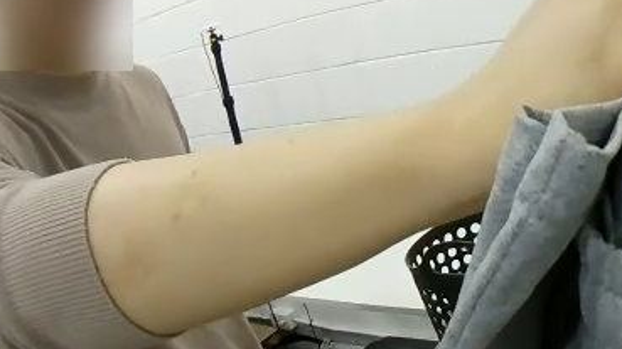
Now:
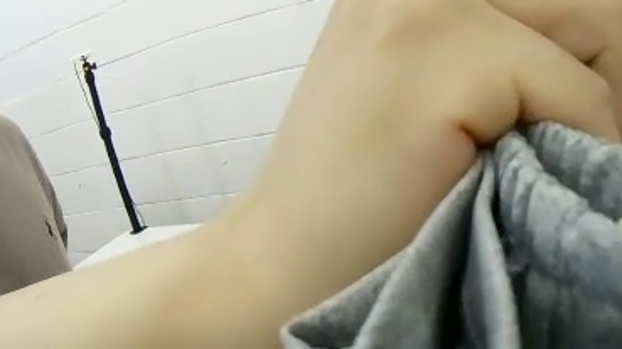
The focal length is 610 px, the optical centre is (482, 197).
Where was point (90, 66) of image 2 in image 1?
[217, 38]
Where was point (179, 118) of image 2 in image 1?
[300, 94]
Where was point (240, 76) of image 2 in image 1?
[362, 58]
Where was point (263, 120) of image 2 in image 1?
[382, 101]
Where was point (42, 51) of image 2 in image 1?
[168, 22]
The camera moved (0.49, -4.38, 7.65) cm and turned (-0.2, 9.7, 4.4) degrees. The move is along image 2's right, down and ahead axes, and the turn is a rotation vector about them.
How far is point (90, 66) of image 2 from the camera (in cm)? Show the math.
In image 1: (217, 38)
Lens distortion: too large to triangulate
Estimated depth ~ 150.5 cm
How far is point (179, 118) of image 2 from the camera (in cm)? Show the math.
In image 1: (300, 94)
Lens distortion: too large to triangulate
Estimated depth ~ 188.8 cm
